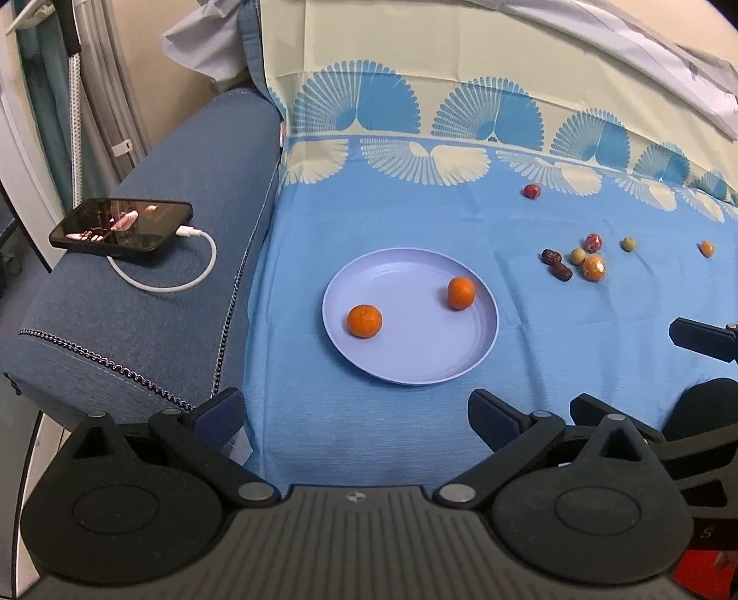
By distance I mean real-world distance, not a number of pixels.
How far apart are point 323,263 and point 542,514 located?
42.9cm

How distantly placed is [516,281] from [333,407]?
293 millimetres

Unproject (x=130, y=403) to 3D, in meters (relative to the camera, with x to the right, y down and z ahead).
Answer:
(-0.159, 0.065, 0.192)

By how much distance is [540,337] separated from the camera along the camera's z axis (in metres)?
0.367

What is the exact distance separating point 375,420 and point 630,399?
30.7cm

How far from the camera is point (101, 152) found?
0.597m

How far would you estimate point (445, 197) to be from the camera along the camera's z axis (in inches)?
22.20

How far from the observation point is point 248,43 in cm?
51.7

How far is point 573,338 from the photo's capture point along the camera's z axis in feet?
1.198

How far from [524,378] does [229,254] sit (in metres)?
0.352

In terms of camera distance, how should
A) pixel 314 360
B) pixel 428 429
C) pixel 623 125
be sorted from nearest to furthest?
1. pixel 428 429
2. pixel 314 360
3. pixel 623 125

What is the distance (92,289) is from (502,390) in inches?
15.56

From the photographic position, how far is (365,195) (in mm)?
573

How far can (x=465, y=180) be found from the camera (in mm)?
599

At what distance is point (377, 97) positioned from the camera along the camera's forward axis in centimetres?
59.8

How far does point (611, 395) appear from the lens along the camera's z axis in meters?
0.310

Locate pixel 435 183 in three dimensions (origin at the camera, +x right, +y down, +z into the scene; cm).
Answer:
(13.9, -22.8, 59.1)

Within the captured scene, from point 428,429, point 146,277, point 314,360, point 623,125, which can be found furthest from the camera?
point 623,125

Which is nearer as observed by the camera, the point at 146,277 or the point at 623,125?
the point at 146,277

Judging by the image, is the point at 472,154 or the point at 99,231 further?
the point at 472,154

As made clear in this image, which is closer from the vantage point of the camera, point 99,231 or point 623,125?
point 99,231

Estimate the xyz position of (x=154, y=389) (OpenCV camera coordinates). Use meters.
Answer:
(-0.149, 0.059, 0.213)

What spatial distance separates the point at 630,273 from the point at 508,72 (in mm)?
478
